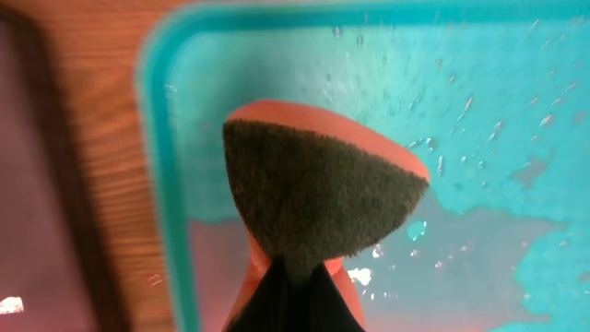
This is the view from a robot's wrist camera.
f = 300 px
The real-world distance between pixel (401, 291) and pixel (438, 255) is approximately 41 millimetres.
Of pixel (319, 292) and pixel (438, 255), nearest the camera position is pixel (319, 292).
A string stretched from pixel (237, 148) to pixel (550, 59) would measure 236 millimetres.
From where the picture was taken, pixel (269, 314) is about 61 millimetres away.
